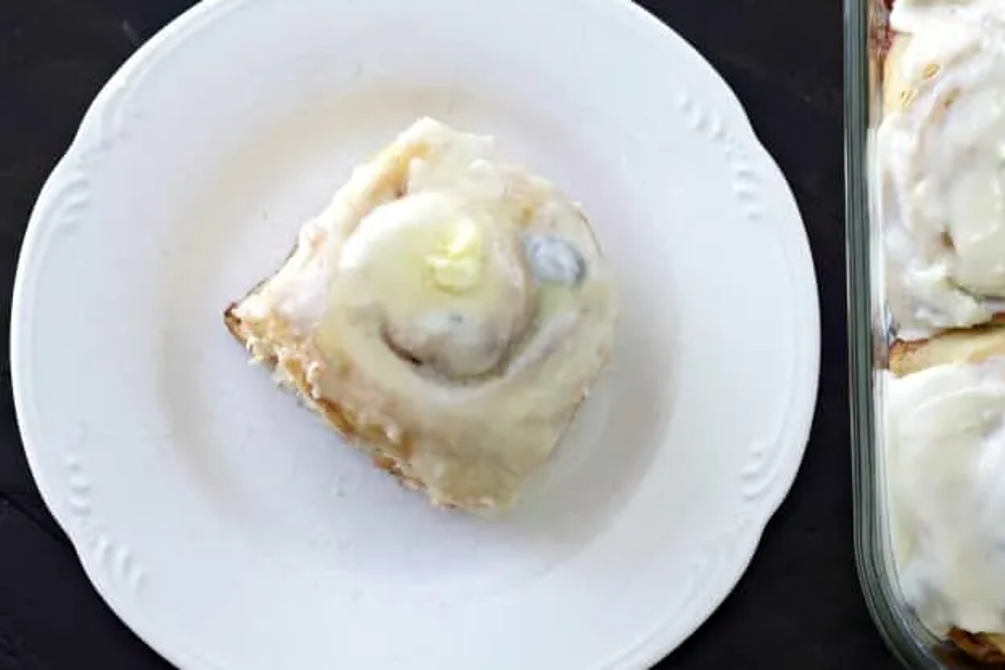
<question>If I'm looking through this camera, how far away is the frosted cinnamon roll at pixel (438, 316) (centimeters)? Digits only.</question>
<answer>65.7</answer>
<question>From this photo, how wide is the frosted cinnamon roll at pixel (438, 316) (centimeters)? Digits only.</question>
<answer>9.3</answer>
